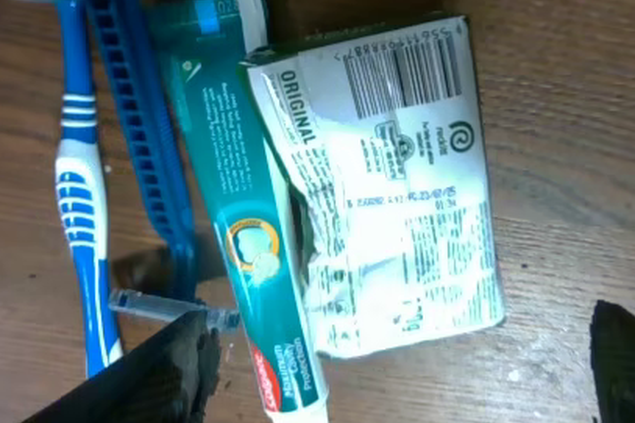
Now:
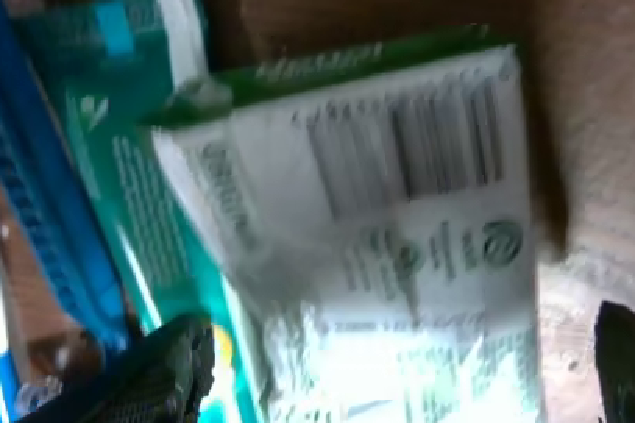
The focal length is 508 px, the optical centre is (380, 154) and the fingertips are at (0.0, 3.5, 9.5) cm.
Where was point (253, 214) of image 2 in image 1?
[310, 116]
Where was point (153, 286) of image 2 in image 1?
[224, 195]
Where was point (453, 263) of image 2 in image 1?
[432, 150]
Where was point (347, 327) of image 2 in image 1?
[364, 201]
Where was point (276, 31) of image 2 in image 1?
[311, 19]
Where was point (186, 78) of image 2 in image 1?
[255, 47]
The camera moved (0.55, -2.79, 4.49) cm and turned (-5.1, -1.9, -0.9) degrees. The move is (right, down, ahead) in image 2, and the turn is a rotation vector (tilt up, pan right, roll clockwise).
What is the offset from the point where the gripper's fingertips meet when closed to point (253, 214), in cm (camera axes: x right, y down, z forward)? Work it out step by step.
In image 1: (310, 116)
Lens distortion: small
Corrected for the turn = (310, 116) rotated by (5.1, 1.9, 0.9) degrees = (327, 69)
Shift in y = 69 - 214 = -145 px
Pixels from centre = 69 - 154 = -85 px
Depth = (focal length * move down - pixels from centre * move ahead) / shift = (508 * (-2.79) - (-85) * 4.49) / (-145) = (-1417.32 - (-381.65)) / (-145) = -1035.67 / (-145) = 7.1 cm
Right of the camera = (x - centre x) * depth / focal length = (253 - 380) * 7.1 / 508 = -1.8 cm
Down from the camera = (y - centre y) * depth / focal length = (214 - 154) * 7.1 / 508 = 0.8 cm
From the fingertips = (right, down, depth) - fingertips = (-1.8, 0.8, 7.1) - (0.0, 3.5, 9.5) = (-1.8, -2.7, -2.4) cm
Between the fingers? no
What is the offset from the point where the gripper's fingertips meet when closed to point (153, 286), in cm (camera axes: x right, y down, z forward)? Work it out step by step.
In image 1: (224, 195)
Lens distortion: small
Corrected for the turn = (224, 195) rotated by (5.1, 1.9, 0.9) degrees = (242, 147)
Shift in y = 147 - 286 = -139 px
Pixels from centre = 147 - 154 = -7 px
Depth = (focal length * move down - pixels from centre * move ahead) / shift = (508 * (-2.79) - (-7) * 4.49) / (-139) = (-1417.32 - (-31.43)) / (-139) = -1385.89 / (-139) = 10.0 cm
Right of the camera = (x - centre x) * depth / focal length = (153 - 380) * 10.0 / 508 = -4.5 cm
Down from the camera = (y - centre y) * depth / focal length = (286 - 154) * 10.0 / 508 = 2.6 cm
From the fingertips = (right, down, depth) - fingertips = (-4.5, 2.6, 10.0) - (0.0, 3.5, 9.5) = (-4.5, -0.9, 0.5) cm
Between the fingers? maybe
